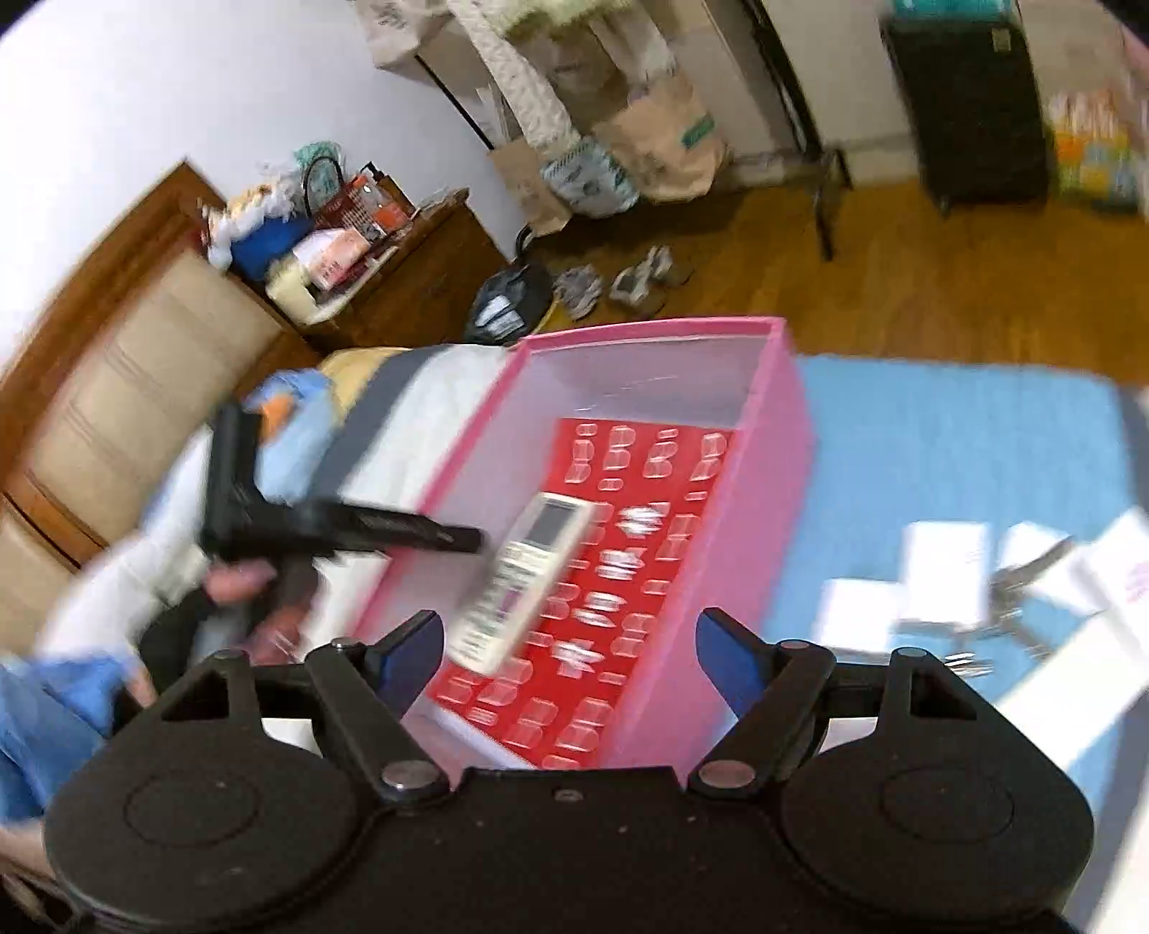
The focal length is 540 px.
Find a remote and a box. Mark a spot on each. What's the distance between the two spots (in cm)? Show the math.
Remote: at (526, 575), depth ≈ 37.3 cm
Box: at (645, 332), depth ≈ 32.6 cm
Offset in the image plane ≈ 17.7 cm
Depth offset = 37.3 - 32.6 = 4.7 cm
Total distance = √(offset in the image plane² + depth offset²) = √(17.7² + 4.7²) = 18.3 cm
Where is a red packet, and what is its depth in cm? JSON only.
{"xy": [630, 546], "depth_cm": 35.4}
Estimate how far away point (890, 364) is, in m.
0.341
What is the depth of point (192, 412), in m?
0.902
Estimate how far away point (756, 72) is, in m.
1.137
